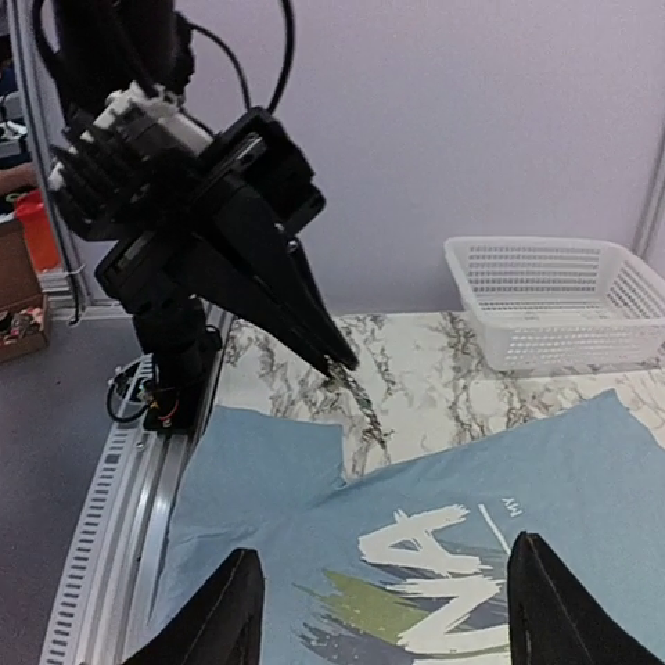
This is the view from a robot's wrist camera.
How far would the fingers have to move in a straight line to touch the fabric at [384, 567]?
365 mm
